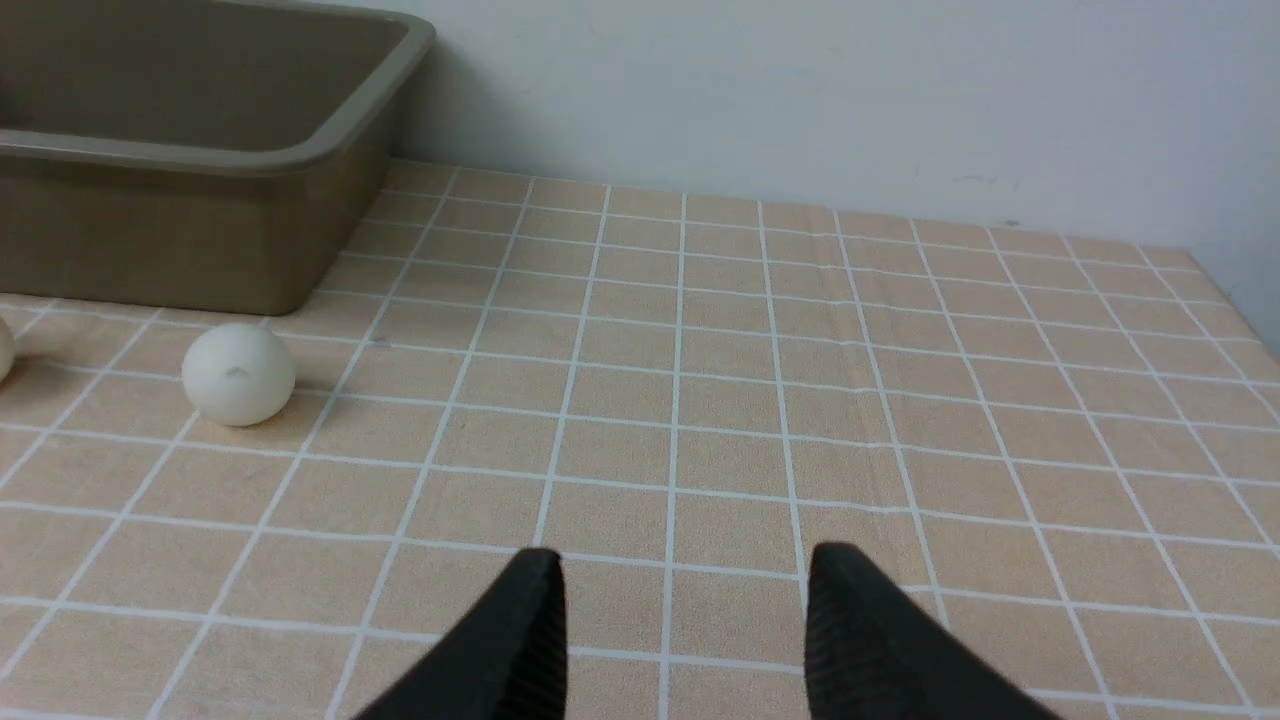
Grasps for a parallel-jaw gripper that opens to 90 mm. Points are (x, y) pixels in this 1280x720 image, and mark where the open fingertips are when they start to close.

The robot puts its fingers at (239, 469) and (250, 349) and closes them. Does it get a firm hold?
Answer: No

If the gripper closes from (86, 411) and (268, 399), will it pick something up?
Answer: No

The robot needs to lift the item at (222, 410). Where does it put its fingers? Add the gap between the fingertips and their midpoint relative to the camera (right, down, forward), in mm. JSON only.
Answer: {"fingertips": [[150, 391], [341, 418]], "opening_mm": 77, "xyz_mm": [-163, 12, 358]}

